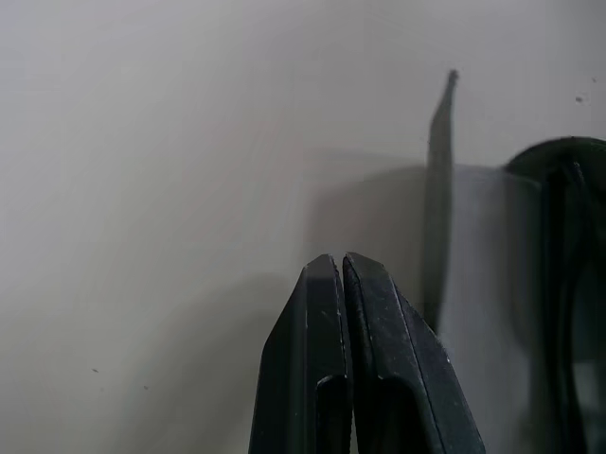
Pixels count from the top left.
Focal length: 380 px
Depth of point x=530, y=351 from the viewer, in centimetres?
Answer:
About 10.7 cm
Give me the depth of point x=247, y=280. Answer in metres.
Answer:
About 0.122 m
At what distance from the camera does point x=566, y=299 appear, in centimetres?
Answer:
About 10.7 cm
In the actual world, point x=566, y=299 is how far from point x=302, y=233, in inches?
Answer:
About 3.3 in
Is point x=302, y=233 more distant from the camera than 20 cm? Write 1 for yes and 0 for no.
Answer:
0
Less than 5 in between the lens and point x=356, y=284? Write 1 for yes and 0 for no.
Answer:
1
